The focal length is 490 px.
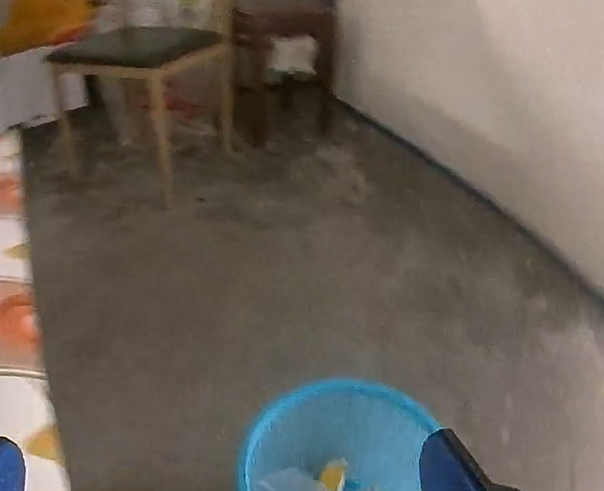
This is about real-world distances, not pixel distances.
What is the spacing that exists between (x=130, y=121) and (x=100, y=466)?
1212mm

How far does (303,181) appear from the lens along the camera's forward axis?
143.6 cm

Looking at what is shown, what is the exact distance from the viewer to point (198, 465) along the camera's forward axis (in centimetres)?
70.2

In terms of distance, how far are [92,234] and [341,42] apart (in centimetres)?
123.3

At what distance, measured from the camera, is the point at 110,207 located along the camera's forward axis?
1284 mm

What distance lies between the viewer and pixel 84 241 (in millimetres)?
1155

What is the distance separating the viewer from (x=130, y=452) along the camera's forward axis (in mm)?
709

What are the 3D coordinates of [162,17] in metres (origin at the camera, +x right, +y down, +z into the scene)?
(-0.575, -1.035, 1.972)

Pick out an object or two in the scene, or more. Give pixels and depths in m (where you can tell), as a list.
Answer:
- grey concrete floor [304,273]: 1.100 m
- blue mesh basket [264,457]

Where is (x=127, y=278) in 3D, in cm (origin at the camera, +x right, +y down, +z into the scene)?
(-39.1, 7.1, 105.4)

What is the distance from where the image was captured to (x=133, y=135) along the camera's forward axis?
159.6 cm

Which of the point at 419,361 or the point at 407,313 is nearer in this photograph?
the point at 419,361

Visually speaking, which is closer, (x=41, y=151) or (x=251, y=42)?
(x=251, y=42)

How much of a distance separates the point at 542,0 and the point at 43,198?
1.52 metres

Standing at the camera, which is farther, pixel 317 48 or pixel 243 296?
pixel 317 48

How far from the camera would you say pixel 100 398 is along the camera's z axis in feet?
2.58

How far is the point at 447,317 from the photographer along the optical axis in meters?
1.02

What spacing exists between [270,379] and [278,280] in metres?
0.28
